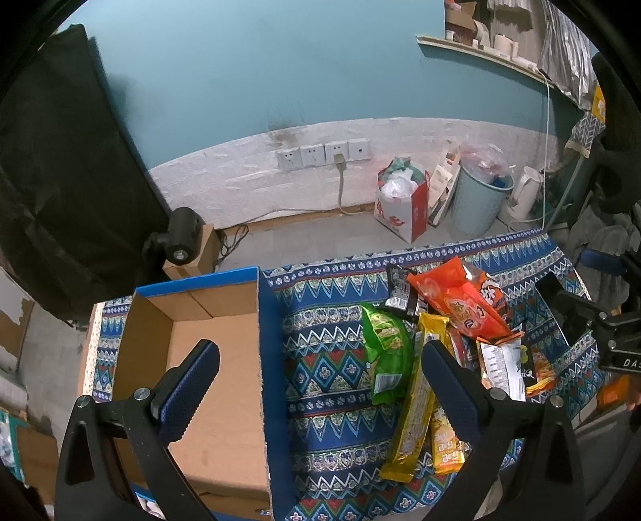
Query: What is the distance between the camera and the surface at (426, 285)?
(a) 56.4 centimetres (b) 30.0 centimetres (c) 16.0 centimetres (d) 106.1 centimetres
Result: (b)
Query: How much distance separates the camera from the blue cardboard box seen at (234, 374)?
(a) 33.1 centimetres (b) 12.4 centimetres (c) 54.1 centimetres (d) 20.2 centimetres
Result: (a)
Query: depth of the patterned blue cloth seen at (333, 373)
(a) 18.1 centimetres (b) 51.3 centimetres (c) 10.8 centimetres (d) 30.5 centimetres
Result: (d)
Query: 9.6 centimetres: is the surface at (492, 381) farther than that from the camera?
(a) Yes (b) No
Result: (a)
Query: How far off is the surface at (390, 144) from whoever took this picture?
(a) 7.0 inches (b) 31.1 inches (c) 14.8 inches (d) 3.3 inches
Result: (b)
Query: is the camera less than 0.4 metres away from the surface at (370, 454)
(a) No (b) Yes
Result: (b)
